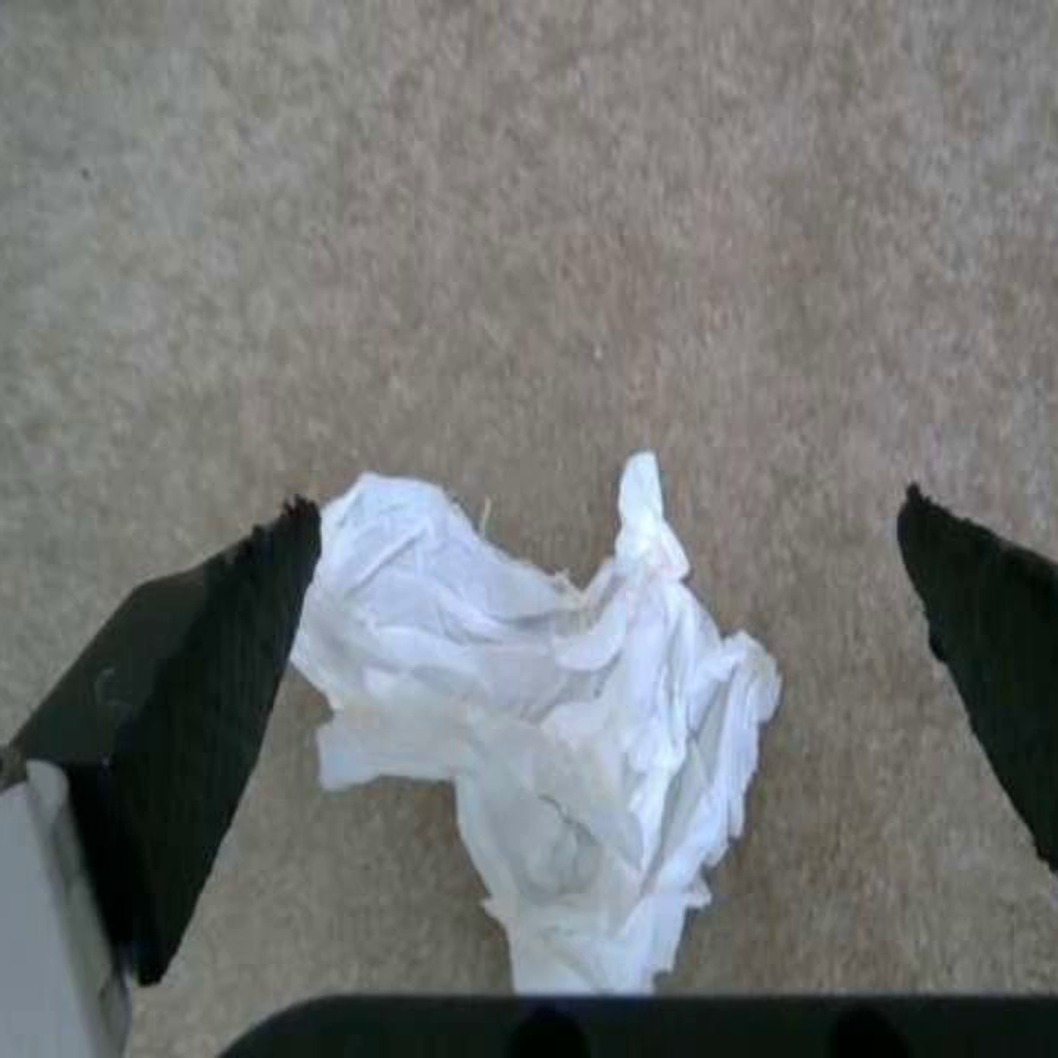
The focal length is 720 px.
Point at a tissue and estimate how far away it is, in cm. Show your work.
Position in the image: (556, 720)
Opposite edges: (318, 747), (772, 713)
Apparent size = sqrt((772 - 318)**2 + (747 - 713)**2) = 455 px
True size ~ 10.2 cm
Distance from the camera = focal length * true size / apparent size = 720 * 10.2 / 455 = 16.1 cm
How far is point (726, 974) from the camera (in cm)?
15.6
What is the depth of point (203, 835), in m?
0.08
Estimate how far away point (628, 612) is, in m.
0.16
